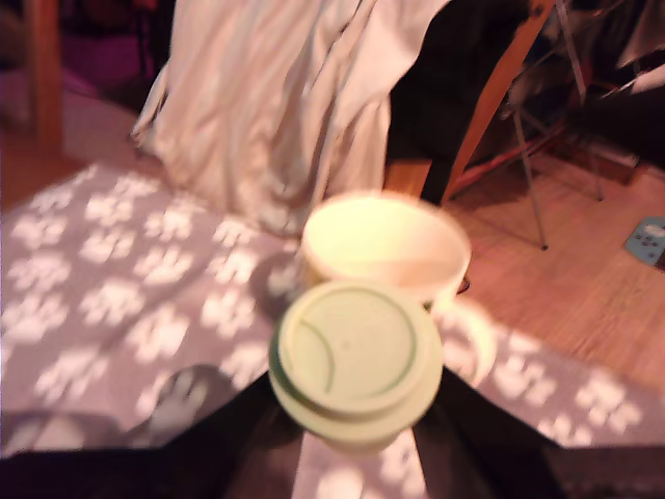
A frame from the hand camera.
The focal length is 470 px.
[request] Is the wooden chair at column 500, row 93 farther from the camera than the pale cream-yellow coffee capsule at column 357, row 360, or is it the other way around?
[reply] The wooden chair
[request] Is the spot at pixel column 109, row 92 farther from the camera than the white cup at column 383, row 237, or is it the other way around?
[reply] The spot at pixel column 109, row 92
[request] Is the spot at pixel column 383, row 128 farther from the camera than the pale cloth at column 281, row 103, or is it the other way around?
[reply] The pale cloth at column 281, row 103
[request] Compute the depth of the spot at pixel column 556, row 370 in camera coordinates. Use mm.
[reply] Around 280 mm
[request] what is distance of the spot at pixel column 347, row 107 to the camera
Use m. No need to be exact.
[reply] Around 0.40 m
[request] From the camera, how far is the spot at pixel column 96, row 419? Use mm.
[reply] Around 221 mm
